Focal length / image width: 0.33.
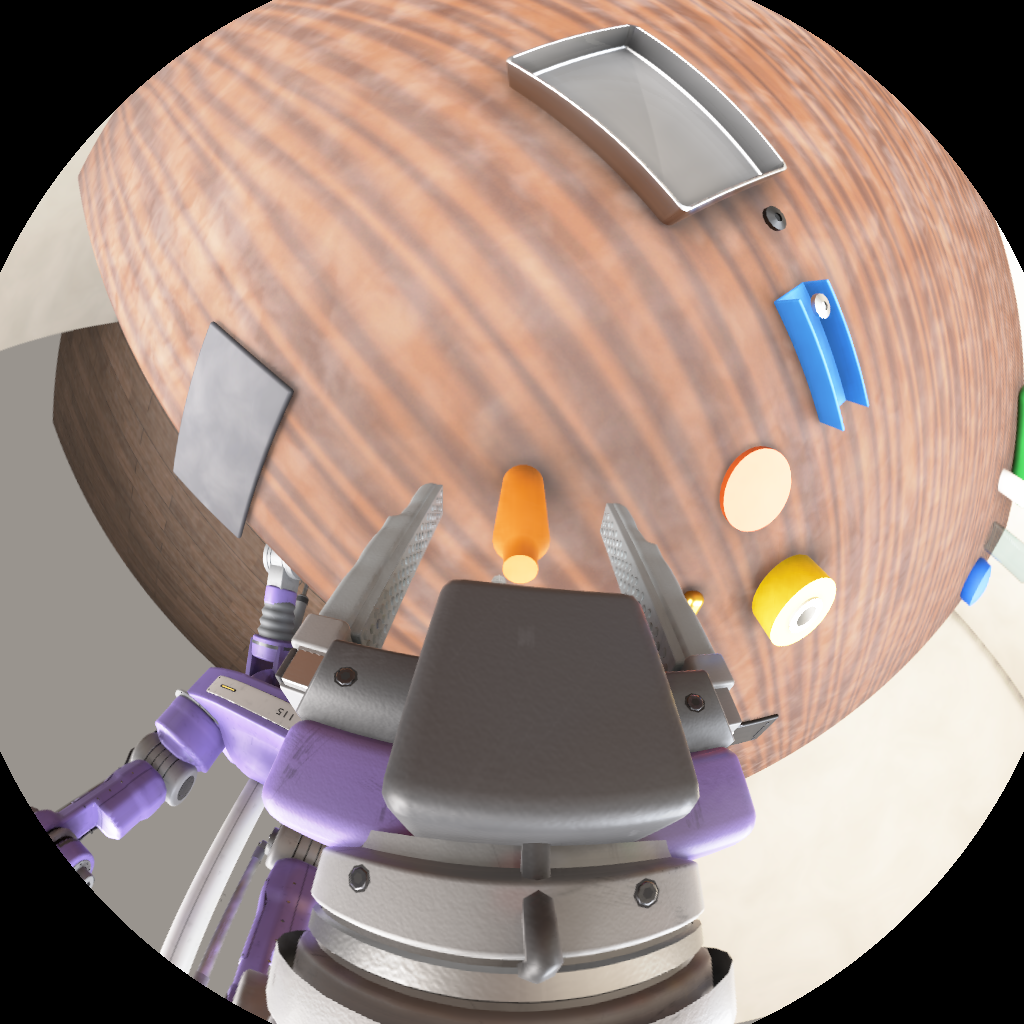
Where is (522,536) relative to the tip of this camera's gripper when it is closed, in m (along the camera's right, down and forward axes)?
(-0.001, 0.012, -0.027)

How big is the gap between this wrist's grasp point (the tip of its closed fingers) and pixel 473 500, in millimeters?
62

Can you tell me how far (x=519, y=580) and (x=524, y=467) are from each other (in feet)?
0.291

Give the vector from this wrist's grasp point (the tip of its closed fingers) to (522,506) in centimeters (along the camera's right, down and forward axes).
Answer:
(-0.1, -0.1, -1.3)

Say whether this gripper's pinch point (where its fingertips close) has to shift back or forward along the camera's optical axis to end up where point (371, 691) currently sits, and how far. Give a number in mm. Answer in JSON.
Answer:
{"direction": "back", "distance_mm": 117}

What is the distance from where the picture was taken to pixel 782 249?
12.9cm

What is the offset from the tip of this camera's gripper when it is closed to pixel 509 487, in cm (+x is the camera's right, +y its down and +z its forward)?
(-0.7, -1.1, 1.3)

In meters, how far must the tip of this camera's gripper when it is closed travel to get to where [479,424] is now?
0.065

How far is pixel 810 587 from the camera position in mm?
202

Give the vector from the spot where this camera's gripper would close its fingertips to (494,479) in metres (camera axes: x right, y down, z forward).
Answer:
(-0.017, -0.019, 0.047)

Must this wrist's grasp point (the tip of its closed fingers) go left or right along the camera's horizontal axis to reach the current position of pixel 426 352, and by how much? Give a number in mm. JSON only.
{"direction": "left", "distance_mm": 56}

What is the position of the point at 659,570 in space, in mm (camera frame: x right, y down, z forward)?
(53, 21, 113)

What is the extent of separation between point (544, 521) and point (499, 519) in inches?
0.80

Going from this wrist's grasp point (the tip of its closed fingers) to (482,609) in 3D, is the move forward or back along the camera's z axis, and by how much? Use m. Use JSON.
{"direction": "back", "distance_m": 0.124}

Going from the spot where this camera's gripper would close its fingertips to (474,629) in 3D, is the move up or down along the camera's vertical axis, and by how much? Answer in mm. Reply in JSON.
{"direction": "down", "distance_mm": 17}

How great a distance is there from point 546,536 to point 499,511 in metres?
0.028

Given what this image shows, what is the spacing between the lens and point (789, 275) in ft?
0.448

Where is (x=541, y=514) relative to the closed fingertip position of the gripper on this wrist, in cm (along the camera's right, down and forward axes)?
(0.8, 0.3, -1.2)

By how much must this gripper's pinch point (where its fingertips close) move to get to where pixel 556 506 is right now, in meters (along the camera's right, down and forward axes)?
(0.023, -0.002, 0.053)

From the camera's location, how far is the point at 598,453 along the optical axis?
205 millimetres
